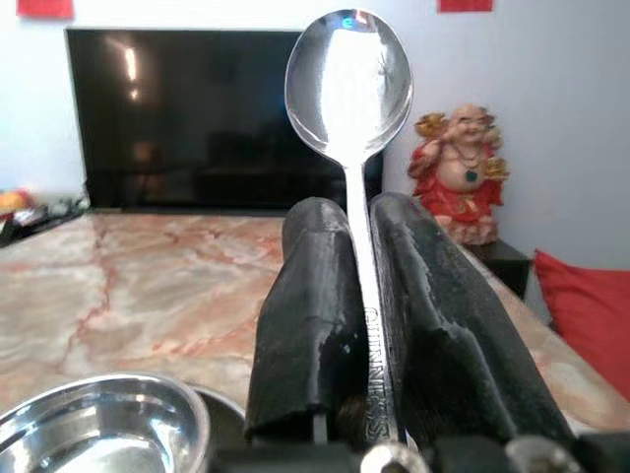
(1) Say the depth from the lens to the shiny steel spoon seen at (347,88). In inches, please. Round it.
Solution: 5 inches.
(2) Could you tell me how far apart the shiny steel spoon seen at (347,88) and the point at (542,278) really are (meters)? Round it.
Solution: 0.92 meters.
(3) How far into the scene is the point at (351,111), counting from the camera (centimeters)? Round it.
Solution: 12 centimeters.
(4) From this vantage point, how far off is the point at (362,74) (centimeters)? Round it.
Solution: 12 centimeters.
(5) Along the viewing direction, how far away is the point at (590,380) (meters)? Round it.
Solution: 0.39 meters.
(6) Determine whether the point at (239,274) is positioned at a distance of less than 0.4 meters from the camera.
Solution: No.
